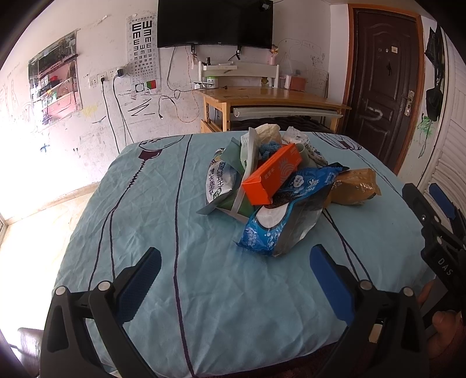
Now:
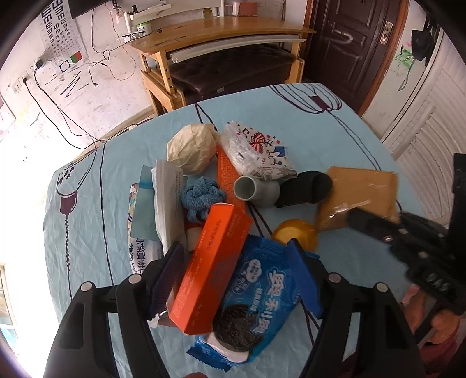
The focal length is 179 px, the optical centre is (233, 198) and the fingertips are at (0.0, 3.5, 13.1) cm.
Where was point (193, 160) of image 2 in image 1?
[266, 140]
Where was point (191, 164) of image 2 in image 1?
[264, 142]
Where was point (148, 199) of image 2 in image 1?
[236, 148]
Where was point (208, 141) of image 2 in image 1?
[276, 133]
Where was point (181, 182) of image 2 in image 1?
[259, 145]
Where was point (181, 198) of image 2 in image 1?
[259, 148]
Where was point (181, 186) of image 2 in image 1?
[259, 146]
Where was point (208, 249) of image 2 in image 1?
[279, 154]
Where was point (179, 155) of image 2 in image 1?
[259, 135]
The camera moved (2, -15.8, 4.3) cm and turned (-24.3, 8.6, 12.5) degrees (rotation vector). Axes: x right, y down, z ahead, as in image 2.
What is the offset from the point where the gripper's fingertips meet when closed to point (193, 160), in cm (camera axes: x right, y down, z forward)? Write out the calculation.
Same point in image 1: (266, 140)
Lens distortion: small
Without the rotation = (266, 140) rotated by (24.3, -8.6, -12.5) degrees = (217, 33)
Shift in y = 33 - 160 = -127 px
Pixels from centre = 33 - 198 = -165 px
Depth = (focal length × move down - pixels from centre × move ahead) / shift = (179 × (-15.8) - (-165) × 4.3) / (-127) = (-2828.2 - (-709.5)) / (-127) = -2118.7 / (-127) = 16.7 cm
Right of the camera ≈ -3.9 cm
Down from the camera ≈ -3.6 cm
Offset = (right, down, depth) - fingertips = (-3.9, -3.6, 16.7) - (0.0, 3.5, 13.1) = (-3.9, -7.1, 3.6) cm
Between the fingers? no
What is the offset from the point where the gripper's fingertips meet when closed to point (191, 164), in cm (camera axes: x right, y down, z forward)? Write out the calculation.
Same point in image 1: (264, 142)
Lens distortion: small
Without the rotation = (264, 142) rotated by (24.3, -8.6, -12.5) degrees = (215, 36)
Shift in y = 36 - 164 = -128 px
Pixels from centre = 36 - 198 = -162 px
Depth = (focal length × move down - pixels from centre × move ahead) / shift = (179 × (-15.8) - (-162) × 4.3) / (-128) = (-2828.2 - (-696.6)) / (-128) = -2131.6 / (-128) = 16.7 cm
Right of the camera ≈ -4.1 cm
Down from the camera ≈ -3.2 cm
Offset = (right, down, depth) - fingertips = (-4.1, -3.2, 16.7) - (0.0, 3.5, 13.1) = (-4.1, -6.7, 3.6) cm
Between the fingers? no
